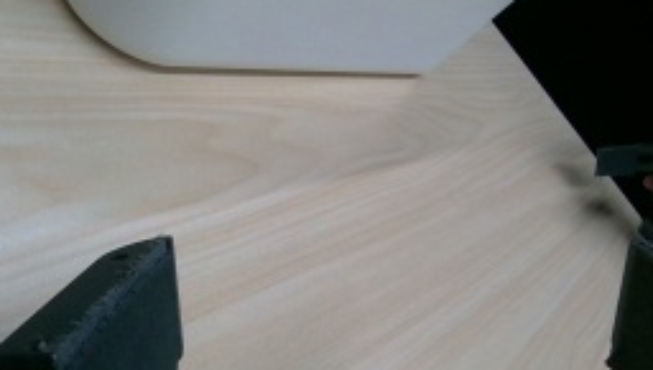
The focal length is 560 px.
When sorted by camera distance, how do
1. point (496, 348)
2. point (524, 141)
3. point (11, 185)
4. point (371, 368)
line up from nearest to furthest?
point (11, 185) → point (371, 368) → point (496, 348) → point (524, 141)

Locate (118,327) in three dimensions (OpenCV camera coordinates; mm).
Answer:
(-26, 18, 70)

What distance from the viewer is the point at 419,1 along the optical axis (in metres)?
0.276

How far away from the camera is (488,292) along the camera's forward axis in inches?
11.28

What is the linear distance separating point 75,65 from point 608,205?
45.4 cm

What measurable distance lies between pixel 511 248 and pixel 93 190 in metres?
0.243

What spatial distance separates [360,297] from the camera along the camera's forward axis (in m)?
0.225

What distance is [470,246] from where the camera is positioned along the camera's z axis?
303mm

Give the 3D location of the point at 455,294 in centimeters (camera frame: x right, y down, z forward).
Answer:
(6.3, 5.4, 26.6)

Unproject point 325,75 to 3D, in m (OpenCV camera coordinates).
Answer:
(0.000, -0.060, 0.315)

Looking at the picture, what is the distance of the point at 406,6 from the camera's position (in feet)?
0.902

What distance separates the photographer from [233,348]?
0.175 metres

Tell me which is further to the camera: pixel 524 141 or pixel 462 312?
pixel 524 141

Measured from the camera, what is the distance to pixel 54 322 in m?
0.064

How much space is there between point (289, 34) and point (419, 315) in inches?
5.32

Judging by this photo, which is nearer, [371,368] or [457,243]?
[371,368]

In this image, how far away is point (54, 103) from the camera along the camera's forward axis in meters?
0.192

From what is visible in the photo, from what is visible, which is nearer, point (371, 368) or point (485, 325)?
point (371, 368)

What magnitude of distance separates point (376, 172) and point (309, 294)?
0.098 metres

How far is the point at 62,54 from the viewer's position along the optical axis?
207mm

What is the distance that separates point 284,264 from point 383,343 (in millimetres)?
51

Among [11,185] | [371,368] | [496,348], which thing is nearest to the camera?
[11,185]

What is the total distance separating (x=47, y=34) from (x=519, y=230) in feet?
0.917
